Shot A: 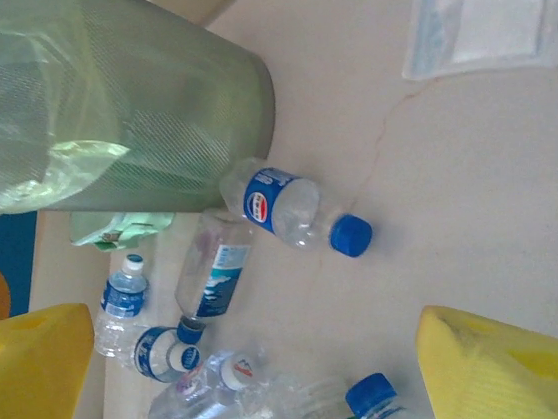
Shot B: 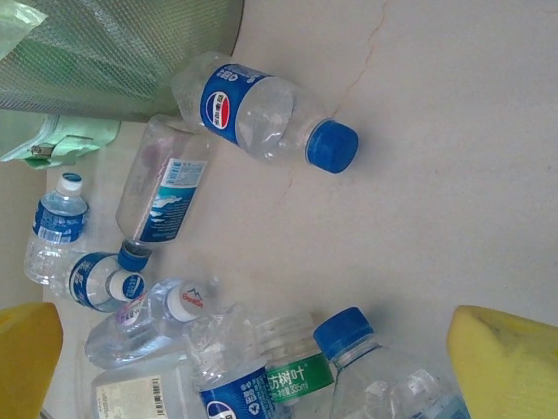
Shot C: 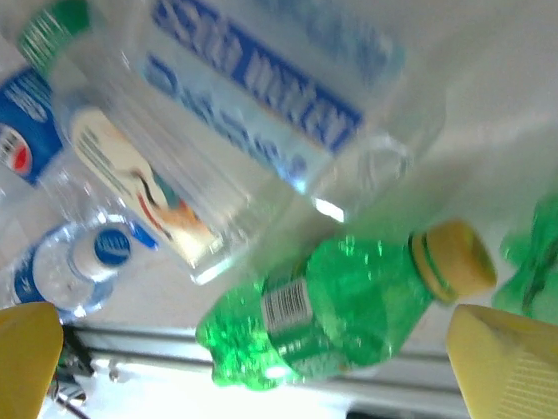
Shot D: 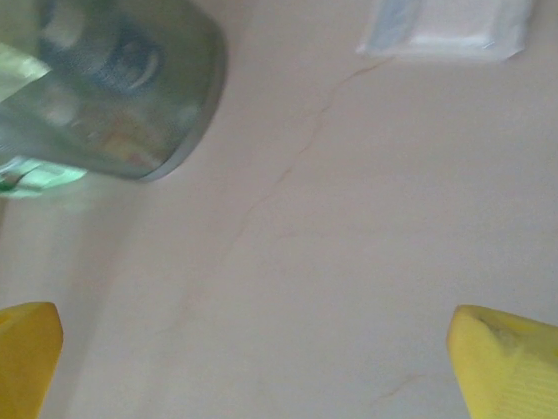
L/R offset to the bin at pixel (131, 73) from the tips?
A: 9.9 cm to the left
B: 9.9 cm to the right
A
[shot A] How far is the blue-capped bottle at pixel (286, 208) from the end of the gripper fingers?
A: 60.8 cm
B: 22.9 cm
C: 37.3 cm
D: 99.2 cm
B
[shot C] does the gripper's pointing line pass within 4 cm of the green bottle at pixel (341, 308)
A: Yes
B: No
B
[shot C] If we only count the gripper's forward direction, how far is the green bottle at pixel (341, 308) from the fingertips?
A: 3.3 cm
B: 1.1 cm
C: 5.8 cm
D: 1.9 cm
C
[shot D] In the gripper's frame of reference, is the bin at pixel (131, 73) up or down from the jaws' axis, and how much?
0.9 cm up
